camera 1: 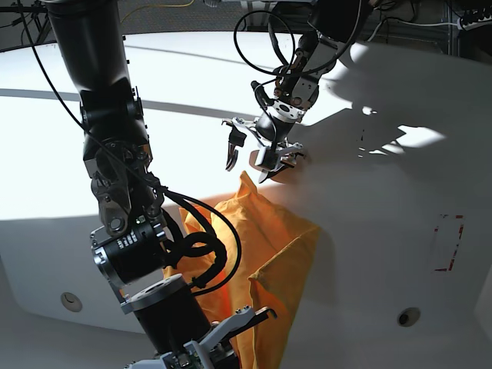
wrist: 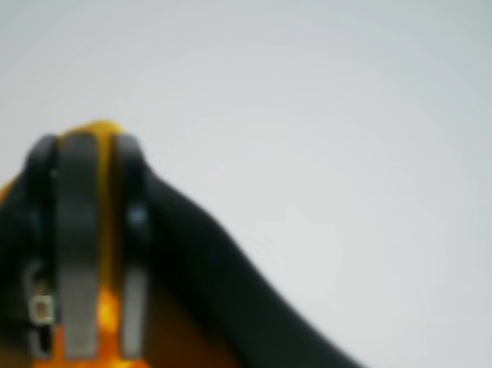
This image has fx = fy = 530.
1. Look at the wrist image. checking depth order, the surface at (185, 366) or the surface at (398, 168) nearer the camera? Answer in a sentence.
It looks like the surface at (185, 366) is nearer.
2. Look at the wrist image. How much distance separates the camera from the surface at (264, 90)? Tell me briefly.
51.0 centimetres or so.
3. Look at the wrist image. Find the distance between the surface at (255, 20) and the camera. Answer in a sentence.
Its depth is about 50.5 centimetres.
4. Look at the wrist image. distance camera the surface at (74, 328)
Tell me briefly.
Estimated at 9.5 centimetres.
